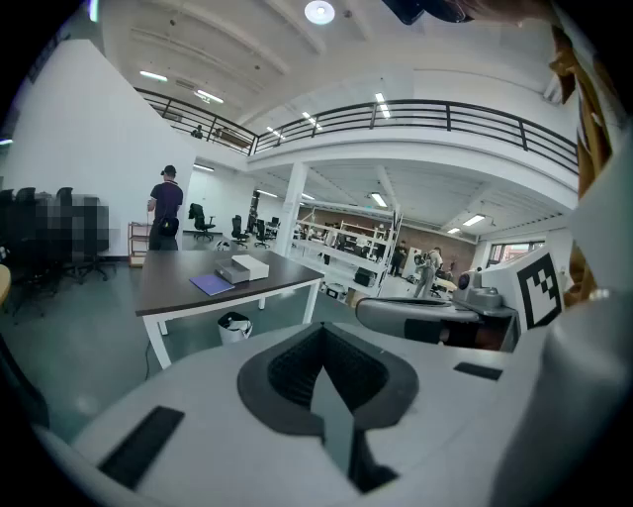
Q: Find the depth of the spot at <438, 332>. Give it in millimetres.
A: 112 mm
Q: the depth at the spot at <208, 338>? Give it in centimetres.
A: 110.4 cm
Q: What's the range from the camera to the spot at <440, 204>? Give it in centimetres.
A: 345.9 cm
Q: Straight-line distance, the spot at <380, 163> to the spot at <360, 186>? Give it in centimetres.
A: 222.3 cm
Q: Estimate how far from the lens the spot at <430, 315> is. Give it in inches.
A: 4.5 in
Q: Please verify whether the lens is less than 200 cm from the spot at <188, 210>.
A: no
